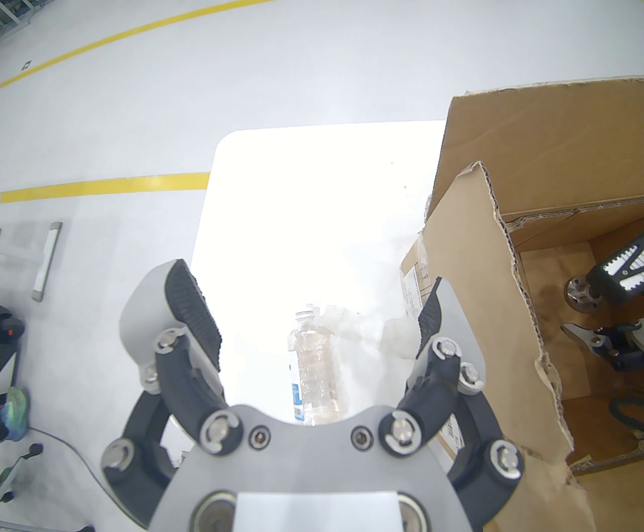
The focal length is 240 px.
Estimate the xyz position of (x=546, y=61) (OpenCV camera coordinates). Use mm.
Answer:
(1207, -1075, 1081)

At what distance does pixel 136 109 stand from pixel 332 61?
1272 millimetres

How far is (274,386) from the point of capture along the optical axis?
0.39 m

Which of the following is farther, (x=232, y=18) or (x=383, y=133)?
(x=232, y=18)

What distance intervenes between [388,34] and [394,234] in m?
1.56

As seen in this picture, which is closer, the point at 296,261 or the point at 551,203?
the point at 551,203

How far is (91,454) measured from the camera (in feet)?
3.36

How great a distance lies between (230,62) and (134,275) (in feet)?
4.54

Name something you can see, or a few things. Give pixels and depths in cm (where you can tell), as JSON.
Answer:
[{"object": "white table", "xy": [302, 202], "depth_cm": 44.9}, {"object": "clear plastic bottle", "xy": [314, 367]}]

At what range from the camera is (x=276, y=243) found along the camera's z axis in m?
0.44

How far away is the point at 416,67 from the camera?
46.90 inches

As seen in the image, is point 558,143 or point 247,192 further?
point 247,192

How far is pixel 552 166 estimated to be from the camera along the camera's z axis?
0.19 metres

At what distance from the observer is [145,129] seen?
1.41 m

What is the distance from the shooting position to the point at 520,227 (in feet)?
0.87

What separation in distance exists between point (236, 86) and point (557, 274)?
66.55 inches

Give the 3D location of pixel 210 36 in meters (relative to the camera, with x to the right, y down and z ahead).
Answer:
(-0.701, -1.567, 1.510)

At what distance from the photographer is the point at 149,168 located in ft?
4.36
